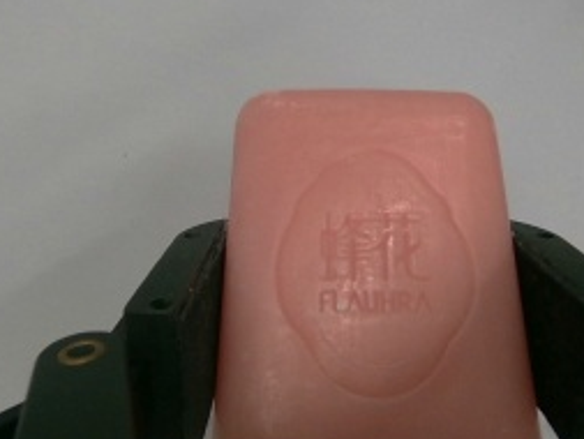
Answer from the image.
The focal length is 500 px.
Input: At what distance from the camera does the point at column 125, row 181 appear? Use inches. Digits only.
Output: 6.1
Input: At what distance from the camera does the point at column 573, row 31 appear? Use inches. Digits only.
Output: 7.5
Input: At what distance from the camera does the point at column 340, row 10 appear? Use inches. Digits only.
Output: 7.4
